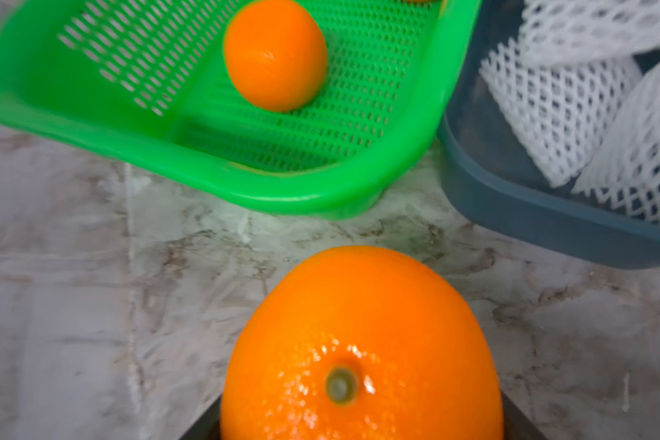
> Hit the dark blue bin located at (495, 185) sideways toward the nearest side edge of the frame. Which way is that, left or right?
right
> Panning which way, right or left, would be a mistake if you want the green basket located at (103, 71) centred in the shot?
right
